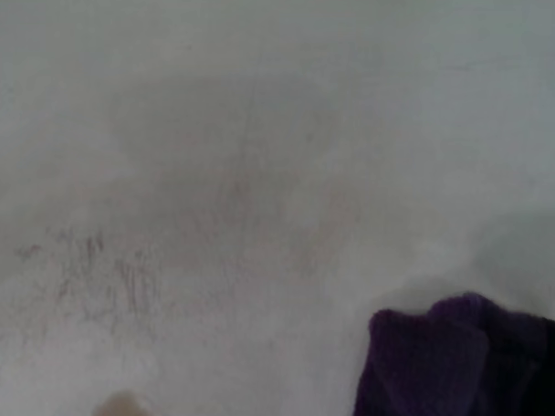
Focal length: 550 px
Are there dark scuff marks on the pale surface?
Yes, there are dark scuff marks on the pale surface.

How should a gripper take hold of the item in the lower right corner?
It should pinch a raised fold gently and lift slowly, as the item appears soft and pliable.

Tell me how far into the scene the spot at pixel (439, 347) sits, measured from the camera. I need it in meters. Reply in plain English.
Relative to the camera, the spot at pixel (439, 347) sits at a depth of 0.206 m.

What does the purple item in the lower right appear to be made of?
Soft fabric.

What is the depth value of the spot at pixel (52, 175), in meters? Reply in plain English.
The camera is separated from the spot at pixel (52, 175) by 0.271 m.

